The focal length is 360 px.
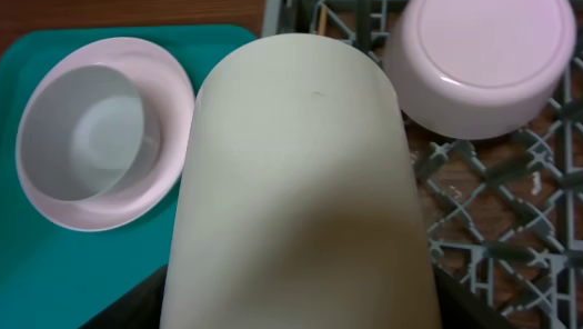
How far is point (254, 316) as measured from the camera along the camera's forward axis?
0.064 meters

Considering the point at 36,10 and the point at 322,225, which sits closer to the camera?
the point at 322,225

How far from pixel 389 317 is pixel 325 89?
2.01 inches

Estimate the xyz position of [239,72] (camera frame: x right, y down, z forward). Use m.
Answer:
(-0.013, -0.024, 0.093)

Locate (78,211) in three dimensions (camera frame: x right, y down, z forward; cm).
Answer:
(-19.7, 4.3, 33.6)

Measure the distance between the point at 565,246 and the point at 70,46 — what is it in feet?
1.601

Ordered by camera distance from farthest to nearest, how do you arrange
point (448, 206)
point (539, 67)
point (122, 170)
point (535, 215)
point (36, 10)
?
1. point (36, 10)
2. point (122, 170)
3. point (448, 206)
4. point (535, 215)
5. point (539, 67)

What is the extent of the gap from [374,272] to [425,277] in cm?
1.6

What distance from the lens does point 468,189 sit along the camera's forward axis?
0.281m

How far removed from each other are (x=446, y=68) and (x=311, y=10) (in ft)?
0.483

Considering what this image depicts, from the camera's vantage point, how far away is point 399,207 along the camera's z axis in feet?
0.260

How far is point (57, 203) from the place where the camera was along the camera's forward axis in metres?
0.339

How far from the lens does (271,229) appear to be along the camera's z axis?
70 millimetres

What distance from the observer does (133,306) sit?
0.238 ft

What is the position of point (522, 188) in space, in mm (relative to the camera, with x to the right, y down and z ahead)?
(178, 18, 273)

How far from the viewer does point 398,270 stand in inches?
2.84

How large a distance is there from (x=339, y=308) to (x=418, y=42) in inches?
7.62

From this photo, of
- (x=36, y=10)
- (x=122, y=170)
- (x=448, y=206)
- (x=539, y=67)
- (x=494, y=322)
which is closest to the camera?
(x=494, y=322)

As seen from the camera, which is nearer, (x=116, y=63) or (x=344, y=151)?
(x=344, y=151)

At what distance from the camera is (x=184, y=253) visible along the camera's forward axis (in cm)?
7.7

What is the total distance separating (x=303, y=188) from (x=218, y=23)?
1.091ft

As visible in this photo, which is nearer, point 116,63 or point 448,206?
point 448,206

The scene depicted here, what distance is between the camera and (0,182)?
37.4 cm
